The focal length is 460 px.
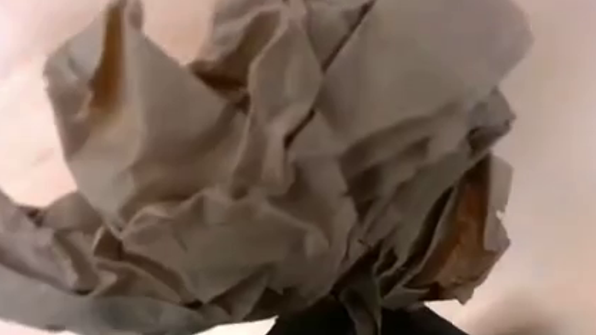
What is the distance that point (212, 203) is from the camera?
0.07 metres

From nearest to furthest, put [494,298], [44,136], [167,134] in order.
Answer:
[167,134], [44,136], [494,298]

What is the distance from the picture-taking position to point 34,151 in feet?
0.34

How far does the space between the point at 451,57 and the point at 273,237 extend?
0.133ft

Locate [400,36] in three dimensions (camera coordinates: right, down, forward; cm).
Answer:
(1.6, -2.1, 7.4)

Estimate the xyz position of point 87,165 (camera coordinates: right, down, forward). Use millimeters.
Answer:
(-33, 0, 72)

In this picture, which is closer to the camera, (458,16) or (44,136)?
(458,16)

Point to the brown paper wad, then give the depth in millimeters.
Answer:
[354, 315], 80 millimeters

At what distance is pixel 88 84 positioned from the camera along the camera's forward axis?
71mm

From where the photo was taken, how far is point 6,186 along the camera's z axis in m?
0.11

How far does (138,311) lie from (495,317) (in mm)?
97

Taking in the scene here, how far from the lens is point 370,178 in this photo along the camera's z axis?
76 mm

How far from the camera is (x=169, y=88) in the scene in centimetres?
7.1

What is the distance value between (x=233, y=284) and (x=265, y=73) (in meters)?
0.03

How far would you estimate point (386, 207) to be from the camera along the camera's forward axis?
0.254 feet

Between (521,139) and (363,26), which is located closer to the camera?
(363,26)

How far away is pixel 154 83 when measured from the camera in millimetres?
70
